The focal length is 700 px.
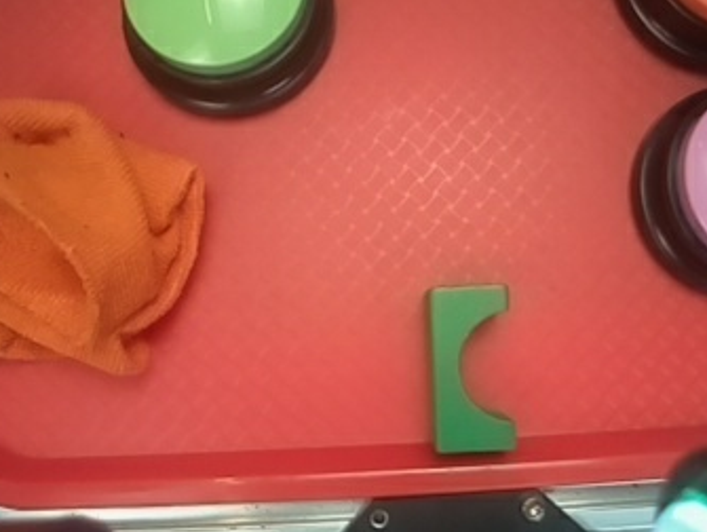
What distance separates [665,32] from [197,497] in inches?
10.44

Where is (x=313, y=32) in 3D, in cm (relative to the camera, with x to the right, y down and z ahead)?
(-1.6, -9.0, 27.5)

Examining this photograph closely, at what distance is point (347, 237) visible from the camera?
0.289 m

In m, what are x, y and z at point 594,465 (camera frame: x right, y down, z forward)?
(0.092, 0.077, 0.259)

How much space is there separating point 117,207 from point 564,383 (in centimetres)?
18.4

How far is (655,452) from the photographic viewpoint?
261mm

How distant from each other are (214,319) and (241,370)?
24 mm

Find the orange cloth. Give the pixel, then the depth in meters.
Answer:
[64,237], 0.231 meters

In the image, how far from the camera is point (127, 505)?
0.895ft

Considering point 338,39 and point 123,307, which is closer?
point 123,307

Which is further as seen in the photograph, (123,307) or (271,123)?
(271,123)

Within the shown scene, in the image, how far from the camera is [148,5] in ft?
0.887

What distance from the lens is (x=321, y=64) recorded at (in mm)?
289

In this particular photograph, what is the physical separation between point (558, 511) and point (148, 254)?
179 millimetres

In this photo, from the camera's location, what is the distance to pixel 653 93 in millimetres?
289

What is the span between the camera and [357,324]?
0.935 ft

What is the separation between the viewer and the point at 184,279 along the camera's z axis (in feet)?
0.913
